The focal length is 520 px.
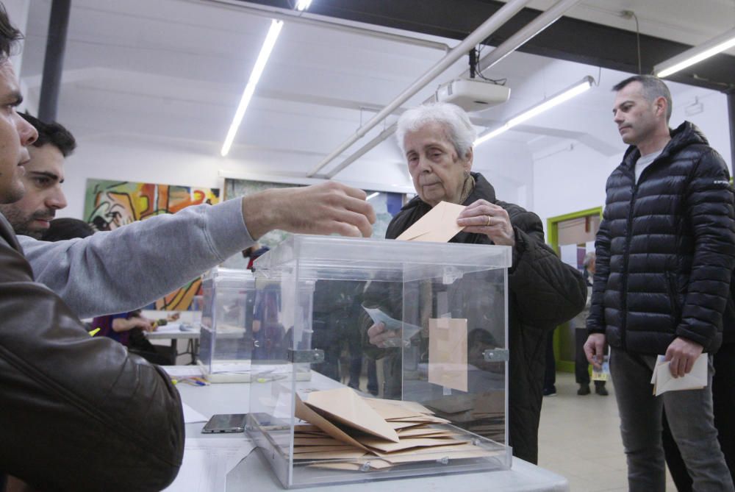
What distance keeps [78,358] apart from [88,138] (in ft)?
24.8

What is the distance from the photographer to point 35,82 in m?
5.38

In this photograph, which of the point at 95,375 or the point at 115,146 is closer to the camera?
the point at 95,375

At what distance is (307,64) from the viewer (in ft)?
18.2

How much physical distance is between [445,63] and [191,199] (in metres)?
4.49

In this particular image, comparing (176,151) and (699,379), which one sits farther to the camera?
(176,151)

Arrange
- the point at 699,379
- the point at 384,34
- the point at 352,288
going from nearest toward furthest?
the point at 352,288, the point at 699,379, the point at 384,34

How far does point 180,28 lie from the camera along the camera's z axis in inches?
192

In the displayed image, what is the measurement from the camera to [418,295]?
33.6 inches

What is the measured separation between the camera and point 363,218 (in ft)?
2.33

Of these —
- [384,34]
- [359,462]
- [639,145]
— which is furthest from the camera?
[384,34]

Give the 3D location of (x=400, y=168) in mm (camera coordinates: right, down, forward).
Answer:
(557, -1299, 8664)

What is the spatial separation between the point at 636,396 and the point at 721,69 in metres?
4.27

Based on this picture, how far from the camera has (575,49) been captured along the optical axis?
4301 mm

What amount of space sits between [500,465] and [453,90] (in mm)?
3730

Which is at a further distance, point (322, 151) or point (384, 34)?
point (322, 151)

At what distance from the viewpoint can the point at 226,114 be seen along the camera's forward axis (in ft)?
22.8

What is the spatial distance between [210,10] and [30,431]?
4.87m

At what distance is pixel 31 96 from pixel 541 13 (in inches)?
221

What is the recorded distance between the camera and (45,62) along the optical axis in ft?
12.6

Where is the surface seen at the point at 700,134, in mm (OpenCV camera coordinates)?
(1160, -389, 1809)

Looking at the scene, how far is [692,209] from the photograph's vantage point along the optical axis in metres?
1.71

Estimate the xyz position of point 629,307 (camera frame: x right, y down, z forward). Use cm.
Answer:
(90, 21, 179)
